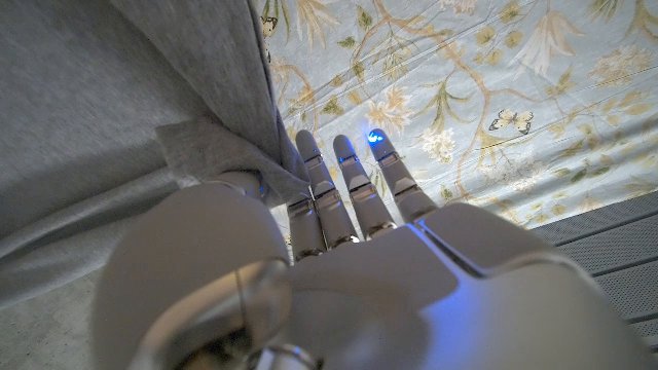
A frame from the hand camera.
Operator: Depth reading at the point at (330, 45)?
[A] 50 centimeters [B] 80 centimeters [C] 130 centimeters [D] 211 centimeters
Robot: [A]
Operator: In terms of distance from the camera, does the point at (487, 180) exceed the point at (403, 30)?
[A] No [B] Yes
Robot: [B]
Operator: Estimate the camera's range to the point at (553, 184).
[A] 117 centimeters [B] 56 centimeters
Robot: [B]
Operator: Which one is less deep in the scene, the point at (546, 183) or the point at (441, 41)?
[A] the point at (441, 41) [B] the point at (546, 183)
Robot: [A]
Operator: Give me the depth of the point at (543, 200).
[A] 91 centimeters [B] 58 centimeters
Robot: [B]
